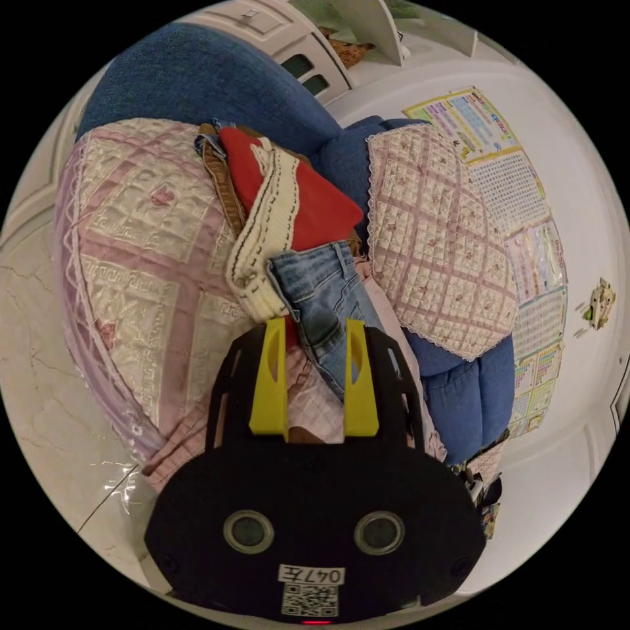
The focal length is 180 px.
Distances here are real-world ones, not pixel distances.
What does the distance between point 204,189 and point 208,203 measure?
29mm

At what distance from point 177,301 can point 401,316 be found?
2.391ft

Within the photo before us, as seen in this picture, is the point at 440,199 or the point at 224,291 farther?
the point at 440,199

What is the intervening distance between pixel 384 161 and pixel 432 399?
1.119 m

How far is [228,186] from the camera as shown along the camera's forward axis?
0.768 ft

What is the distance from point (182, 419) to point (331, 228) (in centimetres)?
43.3

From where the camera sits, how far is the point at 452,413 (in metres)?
0.819

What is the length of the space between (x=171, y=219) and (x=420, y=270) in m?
0.713

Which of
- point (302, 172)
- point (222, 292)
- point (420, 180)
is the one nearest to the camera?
point (222, 292)

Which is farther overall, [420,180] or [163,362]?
[420,180]

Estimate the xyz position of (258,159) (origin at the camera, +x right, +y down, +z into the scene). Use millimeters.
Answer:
(-106, -286, 243)

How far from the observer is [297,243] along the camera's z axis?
0.987ft

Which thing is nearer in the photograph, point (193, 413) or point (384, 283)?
point (193, 413)

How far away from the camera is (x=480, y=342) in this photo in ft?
2.187

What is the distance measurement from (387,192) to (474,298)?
1.786 feet

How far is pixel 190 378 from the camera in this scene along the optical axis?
0.499 ft

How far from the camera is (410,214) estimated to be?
1.811 feet

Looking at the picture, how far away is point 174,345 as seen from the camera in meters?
0.148

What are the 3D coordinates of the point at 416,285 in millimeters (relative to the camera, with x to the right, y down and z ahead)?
(367, -131, 628)

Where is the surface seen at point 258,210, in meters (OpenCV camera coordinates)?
(-0.083, -0.155, 0.226)

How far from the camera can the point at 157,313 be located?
0.141m

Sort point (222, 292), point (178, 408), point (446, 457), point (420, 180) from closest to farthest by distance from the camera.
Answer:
point (178, 408) → point (222, 292) → point (420, 180) → point (446, 457)

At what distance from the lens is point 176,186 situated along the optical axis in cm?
17.0
